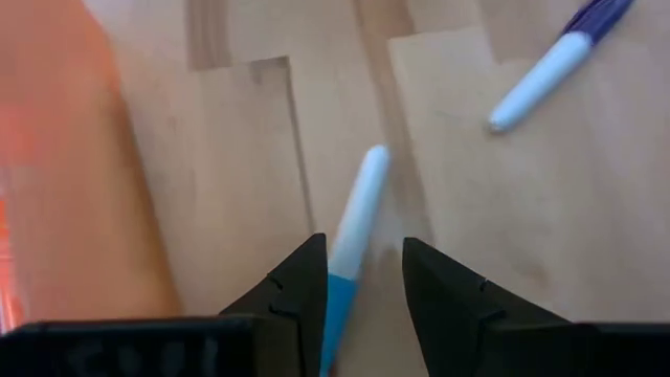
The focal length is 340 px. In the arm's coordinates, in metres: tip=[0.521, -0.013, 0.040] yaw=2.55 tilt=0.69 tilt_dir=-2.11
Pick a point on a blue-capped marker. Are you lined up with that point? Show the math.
Blue-capped marker: pixel (355, 224)
Where the gripper would land if lowered vertically: (367, 256)
Offset right in the image: about -0.004 m
Offset up in the image: about 0.012 m
Image right, in the arm's axes = (cos(yaw), sin(yaw)) = (cos(2.55), sin(2.55)) = (-0.830, 0.558)
Image up, in the arm's axes = (-sin(yaw), cos(yaw)) = (-0.558, -0.830)
Move = offset right * image right + offset up * image up = -0.004 * (-0.830, 0.558) + 0.012 * (-0.558, -0.830) = (-0.003, -0.012) m
New position = tip + move = (0.521, -0.013) + (-0.003, -0.012) = (0.518, -0.025) m
Length of the move = sqrt((-0.003)^2 + (-0.012)^2) = 0.012 m
Lined up (within 0.02 m)? 0.012 < 0.02, so yes
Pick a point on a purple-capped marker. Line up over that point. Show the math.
Purple-capped marker: pixel (550, 63)
Where the gripper would land if lowered vertically: (367, 256)
Offset right in the image: about 0.075 m
Offset up in the image: about 0.075 m
Image right, in the arm's axes = (cos(yaw), sin(yaw)) = (cos(2.55), sin(2.55)) = (-0.830, 0.558)
Image up, in the arm's axes = (-sin(yaw), cos(yaw)) = (-0.558, -0.830)
Move = offset right * image right + offset up * image up = 0.075 * (-0.830, 0.558) + 0.075 * (-0.558, -0.830) = (-0.104, -0.020) m
New position = tip + move = (0.521, -0.013) + (-0.104, -0.020) = (0.417, -0.033) m
Length of the move = sqrt((-0.104)^2 + (-0.020)^2) = 0.106 m
Lined up already (within 0.02 m)? 0.106 >= 0.02, so no
